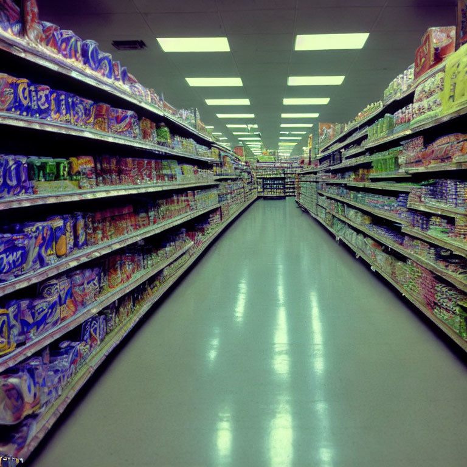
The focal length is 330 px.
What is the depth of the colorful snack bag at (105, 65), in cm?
231.2
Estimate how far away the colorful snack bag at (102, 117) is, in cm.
223.2
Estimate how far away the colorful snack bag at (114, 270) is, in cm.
239.6
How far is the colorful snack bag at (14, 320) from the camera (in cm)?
145.3
